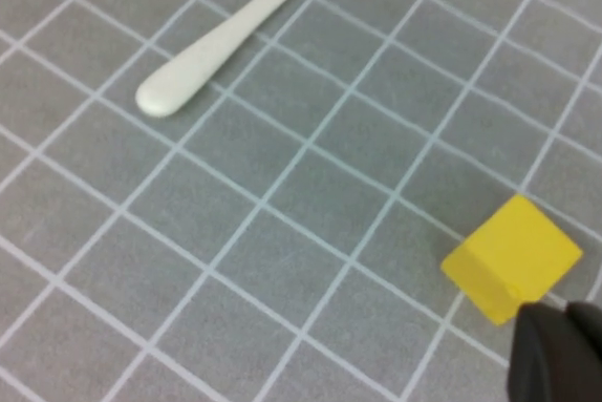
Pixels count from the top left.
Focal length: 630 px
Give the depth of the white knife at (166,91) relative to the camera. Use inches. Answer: 11in.
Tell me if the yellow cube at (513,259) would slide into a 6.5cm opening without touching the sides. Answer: Yes.
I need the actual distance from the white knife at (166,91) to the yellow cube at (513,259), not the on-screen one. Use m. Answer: 0.17m.
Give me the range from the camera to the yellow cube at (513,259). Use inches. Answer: 10in.
